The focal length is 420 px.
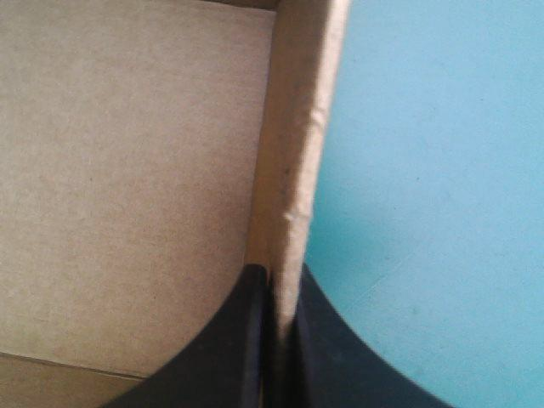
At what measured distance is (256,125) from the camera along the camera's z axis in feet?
0.624

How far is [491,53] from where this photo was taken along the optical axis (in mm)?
187

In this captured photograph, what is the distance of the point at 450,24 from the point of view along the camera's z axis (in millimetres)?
188

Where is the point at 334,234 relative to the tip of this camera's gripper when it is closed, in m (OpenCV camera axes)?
(0.028, -0.009, 0.074)

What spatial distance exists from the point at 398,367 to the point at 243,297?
0.440 feet

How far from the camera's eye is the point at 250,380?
0.066m

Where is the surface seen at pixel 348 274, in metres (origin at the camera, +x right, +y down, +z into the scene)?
(0.036, 0.042, 0.197)

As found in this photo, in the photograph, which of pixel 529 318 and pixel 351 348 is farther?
pixel 529 318

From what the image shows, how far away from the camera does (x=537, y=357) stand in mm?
193

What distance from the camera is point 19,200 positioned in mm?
198

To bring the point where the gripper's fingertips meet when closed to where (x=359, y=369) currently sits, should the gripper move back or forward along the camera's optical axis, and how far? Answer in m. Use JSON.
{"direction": "back", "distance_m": 0.052}

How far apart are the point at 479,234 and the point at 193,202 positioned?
13.1 cm

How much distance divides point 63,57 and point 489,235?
0.686ft

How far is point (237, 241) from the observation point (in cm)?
19.3

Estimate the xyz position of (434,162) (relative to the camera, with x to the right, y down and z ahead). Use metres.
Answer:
(0.074, -0.010, 0.192)

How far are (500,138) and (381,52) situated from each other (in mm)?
65

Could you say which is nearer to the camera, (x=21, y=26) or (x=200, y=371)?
(x=200, y=371)

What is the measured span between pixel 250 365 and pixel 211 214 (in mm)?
126

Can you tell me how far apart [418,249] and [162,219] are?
0.390ft

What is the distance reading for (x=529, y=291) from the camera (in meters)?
0.192

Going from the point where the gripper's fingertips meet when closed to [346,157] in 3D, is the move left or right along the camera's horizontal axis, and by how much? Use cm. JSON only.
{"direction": "right", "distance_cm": 3.3}

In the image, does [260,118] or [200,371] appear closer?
[200,371]

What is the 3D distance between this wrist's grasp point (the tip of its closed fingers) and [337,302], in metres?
0.084

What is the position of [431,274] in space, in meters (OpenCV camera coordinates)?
(0.074, 0.041, 0.194)

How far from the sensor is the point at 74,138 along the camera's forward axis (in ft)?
0.637
